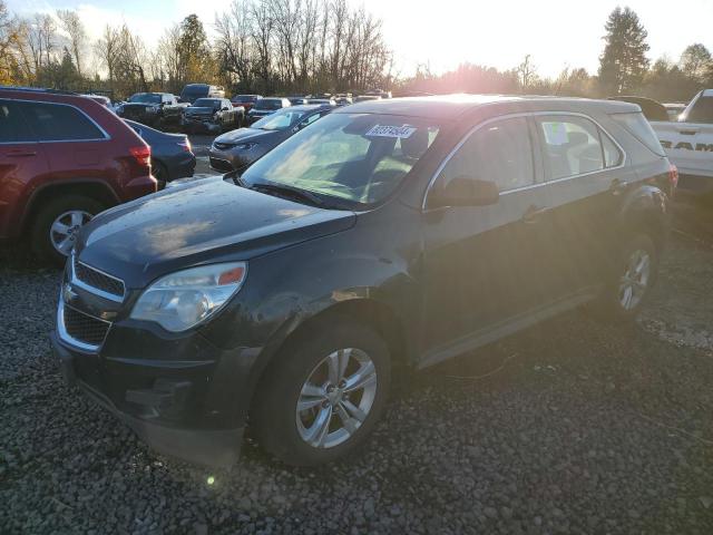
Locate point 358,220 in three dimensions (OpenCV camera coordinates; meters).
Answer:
(0.01, -0.23, 2.65)

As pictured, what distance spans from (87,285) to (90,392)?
1.62 feet

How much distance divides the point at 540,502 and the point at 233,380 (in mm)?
1542

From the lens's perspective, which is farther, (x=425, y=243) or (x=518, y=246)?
(x=518, y=246)

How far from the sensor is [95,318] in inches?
94.1

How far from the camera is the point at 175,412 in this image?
2.23 meters

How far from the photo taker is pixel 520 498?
254 cm

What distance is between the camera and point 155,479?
254 cm

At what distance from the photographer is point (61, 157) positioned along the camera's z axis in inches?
208

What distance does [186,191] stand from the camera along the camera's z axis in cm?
343

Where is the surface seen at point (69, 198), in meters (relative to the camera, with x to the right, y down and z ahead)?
(-2.88, -0.69, 5.40)

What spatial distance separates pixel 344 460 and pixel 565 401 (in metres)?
1.51

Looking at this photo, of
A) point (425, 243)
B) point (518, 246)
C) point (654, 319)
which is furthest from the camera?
point (654, 319)

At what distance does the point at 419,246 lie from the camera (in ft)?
9.10

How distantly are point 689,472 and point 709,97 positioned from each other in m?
8.24

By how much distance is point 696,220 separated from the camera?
8.67 meters

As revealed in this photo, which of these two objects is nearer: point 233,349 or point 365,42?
point 233,349

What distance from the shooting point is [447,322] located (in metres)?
3.02

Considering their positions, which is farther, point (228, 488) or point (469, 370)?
point (469, 370)

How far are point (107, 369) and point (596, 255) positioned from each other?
3.31 m

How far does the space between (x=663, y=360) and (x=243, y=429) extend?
10.5 ft

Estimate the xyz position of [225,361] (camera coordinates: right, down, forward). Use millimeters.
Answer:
(-537, 386, 2205)

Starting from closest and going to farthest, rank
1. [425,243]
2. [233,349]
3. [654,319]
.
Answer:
1. [233,349]
2. [425,243]
3. [654,319]
